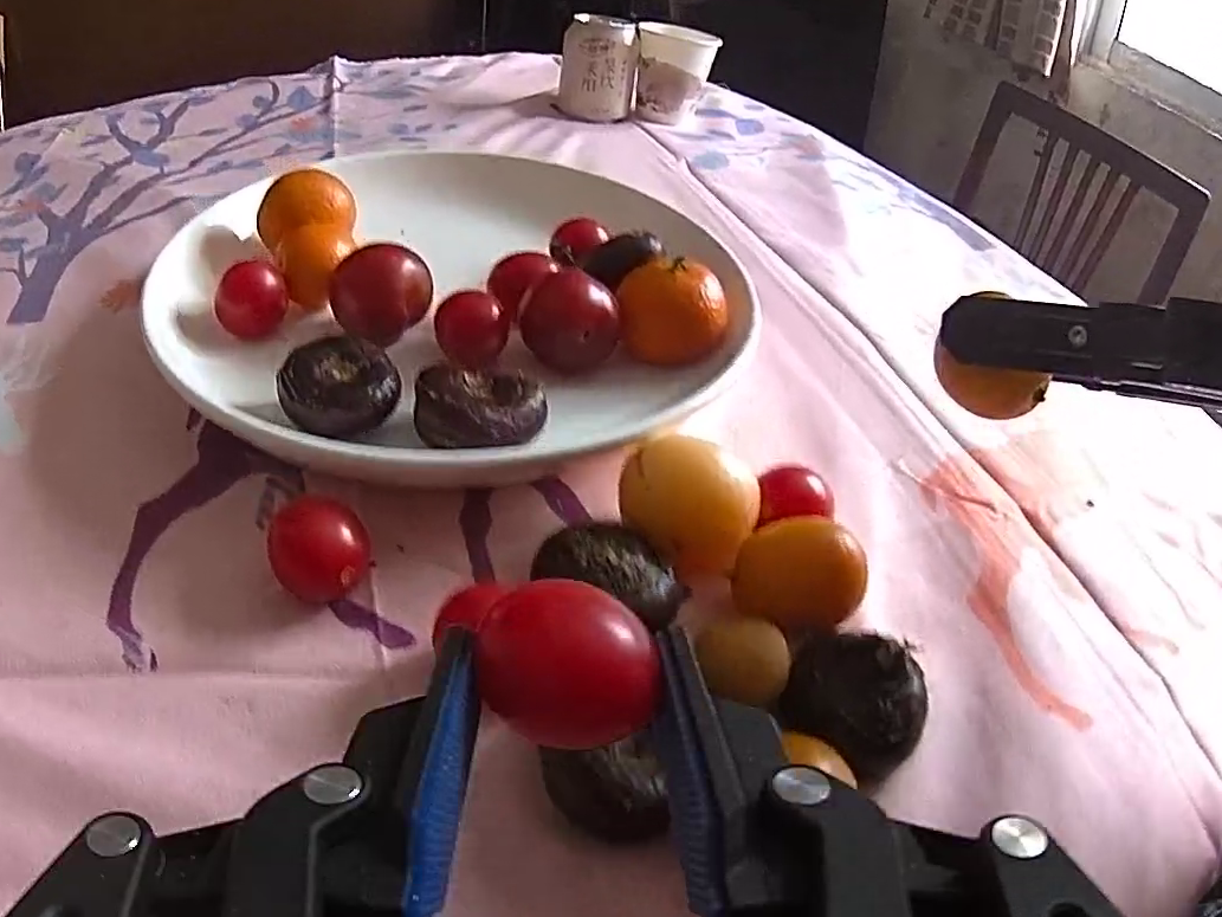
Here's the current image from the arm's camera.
If you listed the objects in the order a Hebrew reader scans a line, which comes last, the small red tomato at <314, 542> or the red cherry tomato at <563, 660>?

the small red tomato

If a divider were set up midway between the small red tomato at <314, 542> and the red cherry tomato at <563, 660>, which compartment would the small red tomato at <314, 542> end up in, from the camera's view: right or left?

left

If the two objects were slid sideways until they lined up along the camera's line of sight, which would block the other from view, the red cherry tomato at <563, 660> or the small red tomato at <314, 542>?

the red cherry tomato

